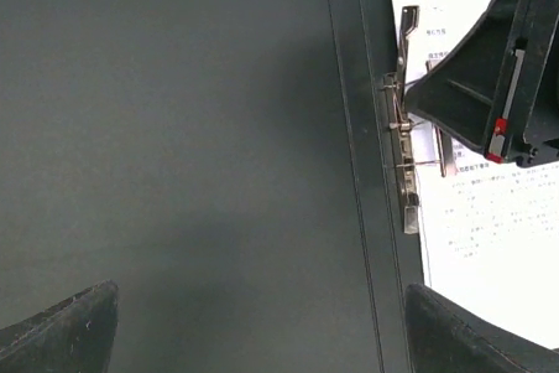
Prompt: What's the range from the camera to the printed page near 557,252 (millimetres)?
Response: 328

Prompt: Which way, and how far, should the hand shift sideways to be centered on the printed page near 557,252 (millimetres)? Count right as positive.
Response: 194

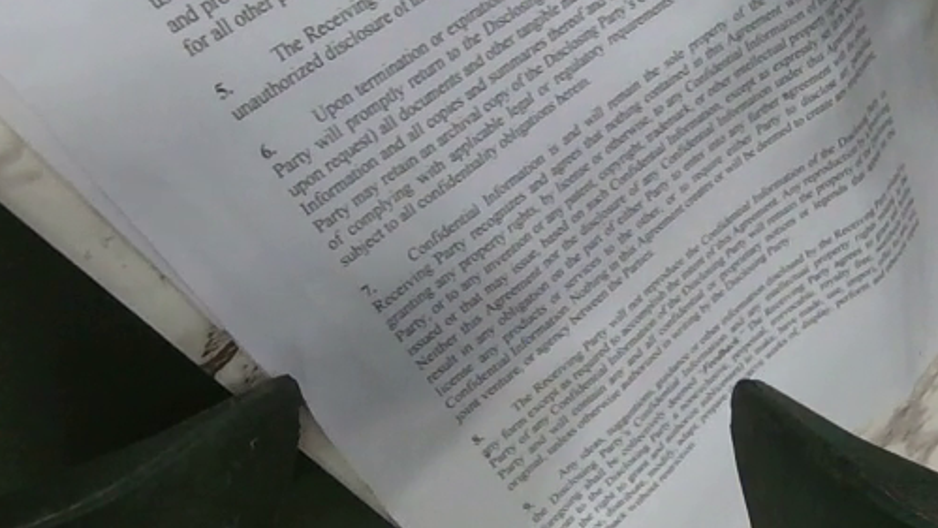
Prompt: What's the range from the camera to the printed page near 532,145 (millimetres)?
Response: 165

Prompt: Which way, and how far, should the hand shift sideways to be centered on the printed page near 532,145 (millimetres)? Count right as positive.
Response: 4

